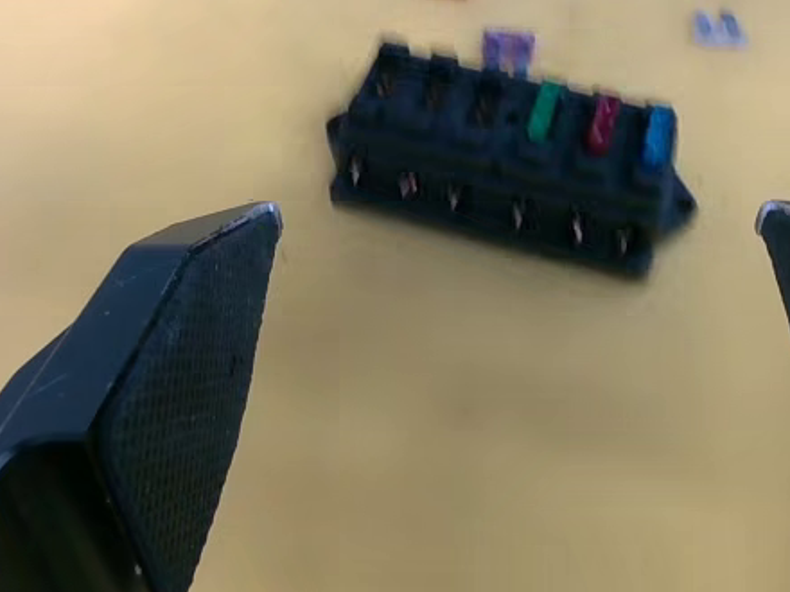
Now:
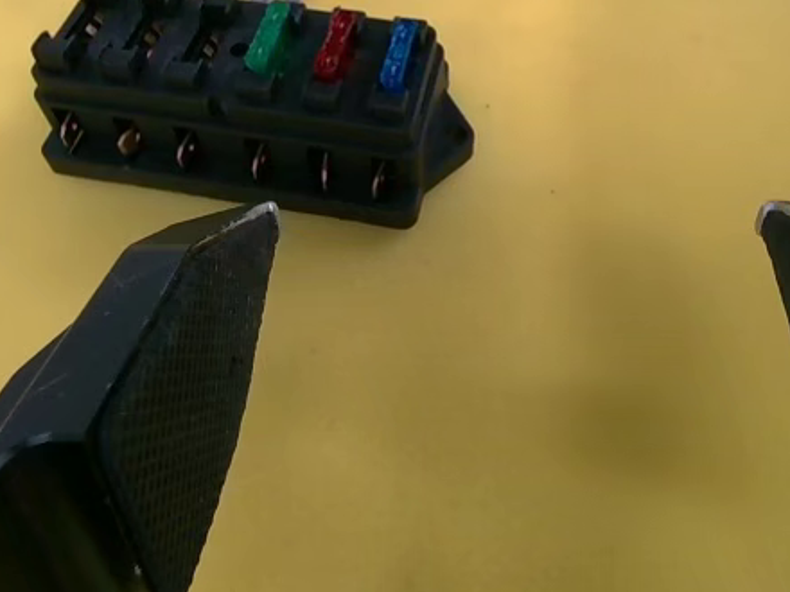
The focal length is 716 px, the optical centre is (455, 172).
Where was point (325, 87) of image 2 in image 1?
[594, 159]
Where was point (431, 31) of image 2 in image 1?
[675, 116]
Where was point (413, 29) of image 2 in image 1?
[666, 116]
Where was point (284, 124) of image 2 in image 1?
[553, 187]
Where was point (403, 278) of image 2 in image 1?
[640, 327]
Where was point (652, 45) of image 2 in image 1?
out of view
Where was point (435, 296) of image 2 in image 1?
[671, 346]
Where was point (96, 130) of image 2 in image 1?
[378, 175]
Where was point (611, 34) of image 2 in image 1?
out of view
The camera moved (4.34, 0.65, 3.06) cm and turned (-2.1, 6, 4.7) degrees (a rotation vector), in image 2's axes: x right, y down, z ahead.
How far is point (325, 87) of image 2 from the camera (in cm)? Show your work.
Match in image 1: (594, 159)
Lens distortion: small
With the camera's turn undone = (594, 159) rotated by (2.1, -6, -4.7) degrees = (515, 125)
Parallax in x = 515 - 325 = 190 px
Pixels from centre = 515 - 455 = 60 px
Depth = (focal length * move right - pixels from centre * move ahead) / parallax = (716 * 4.34 - 60 * 3.06) / 190 = (3107.44 - 183.6) / 190 = 2923.84 / 190 = 15.4 cm
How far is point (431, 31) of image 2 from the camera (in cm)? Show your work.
Match in image 1: (675, 116)
Lens distortion: small
With the camera's turn undone = (675, 116) rotated by (2.1, -6, -4.7) degrees = (590, 77)
Parallax in x = 590 - 431 = 159 px
Pixels from centre = 590 - 455 = 135 px
Depth = (focal length * move right - pixels from centre * move ahead) / parallax = (716 * 4.34 - 135 * 3.06) / 159 = (3107.44 - 413.1) / 159 = 2694.34 / 159 = 16.9 cm
